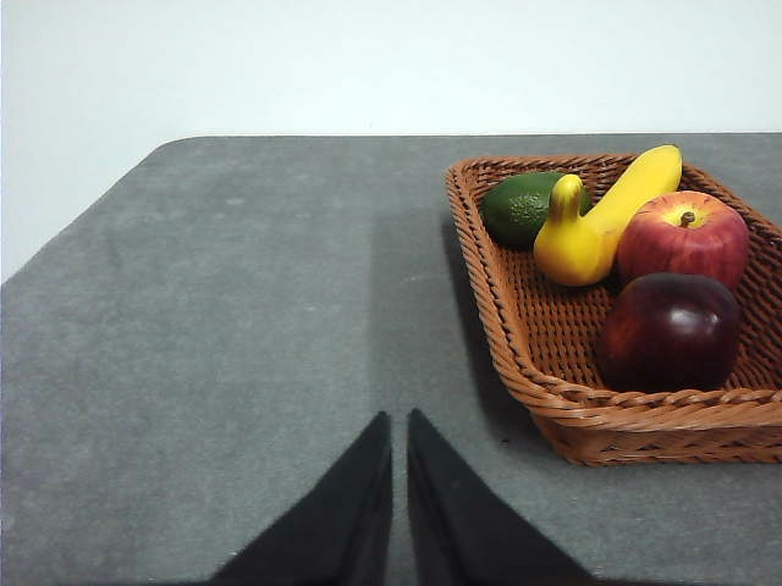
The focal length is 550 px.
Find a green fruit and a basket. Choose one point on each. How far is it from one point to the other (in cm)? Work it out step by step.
Green fruit: at (515, 208), depth ~ 40.0 cm
Basket: at (541, 324), depth ~ 34.3 cm
Difference in the image plane ~ 8.1 cm
Depth difference = 40.0 - 34.3 = 5.7 cm
Straight-line distance = sqrt(difference in the image plane**2 + depth difference**2) = sqrt(8.1**2 + 5.7**2) = 9.9 cm
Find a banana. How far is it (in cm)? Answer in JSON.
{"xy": [574, 250], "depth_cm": 32.6}
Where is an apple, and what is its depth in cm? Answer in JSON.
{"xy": [688, 232], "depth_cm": 31.0}
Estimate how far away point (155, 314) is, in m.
0.371
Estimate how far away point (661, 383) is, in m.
0.265
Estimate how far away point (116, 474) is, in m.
0.260
